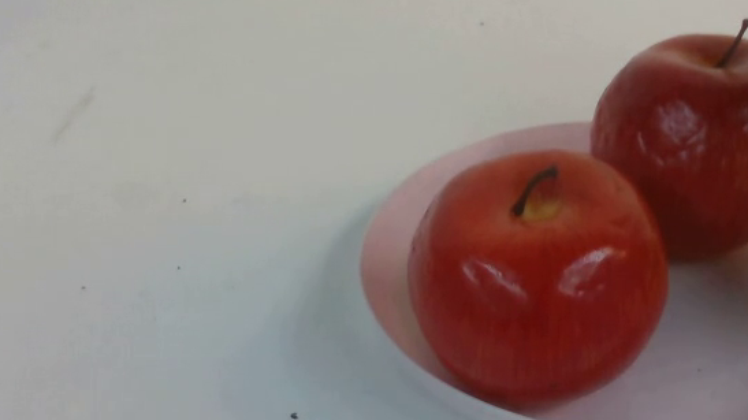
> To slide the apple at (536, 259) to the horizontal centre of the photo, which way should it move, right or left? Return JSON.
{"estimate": "left"}
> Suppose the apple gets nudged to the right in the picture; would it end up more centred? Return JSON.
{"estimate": "no"}
